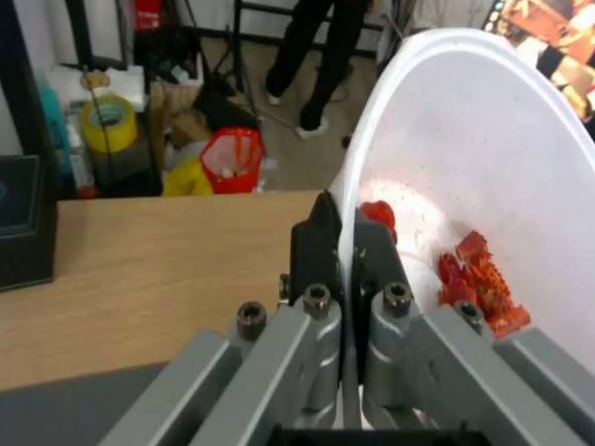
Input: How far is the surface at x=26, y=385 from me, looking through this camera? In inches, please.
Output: 16.7
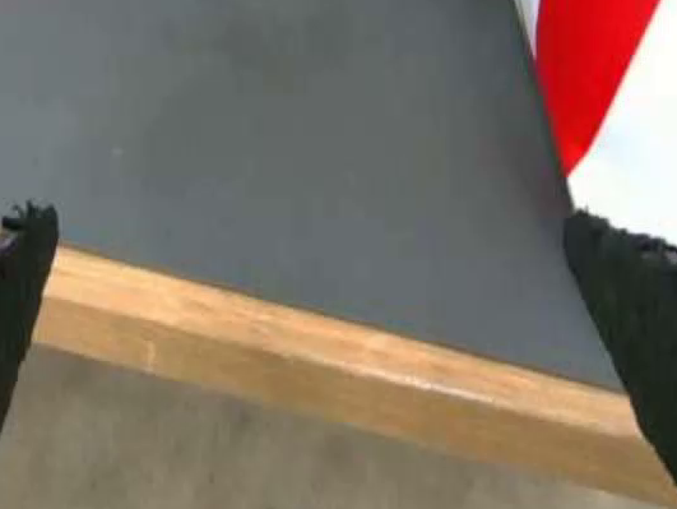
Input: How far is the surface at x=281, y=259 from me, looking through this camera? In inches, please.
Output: 9.2
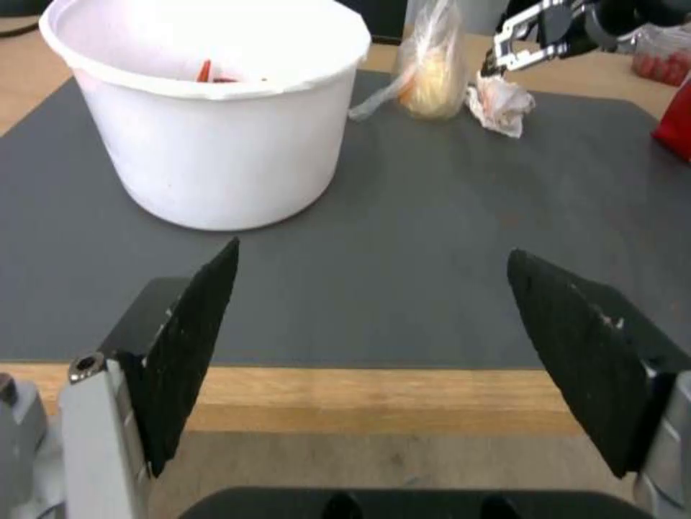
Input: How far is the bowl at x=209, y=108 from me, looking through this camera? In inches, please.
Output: 7.8
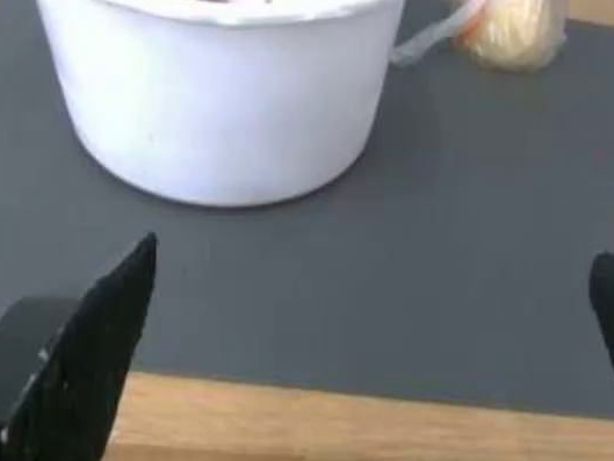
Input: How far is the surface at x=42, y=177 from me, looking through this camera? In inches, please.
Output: 11.9
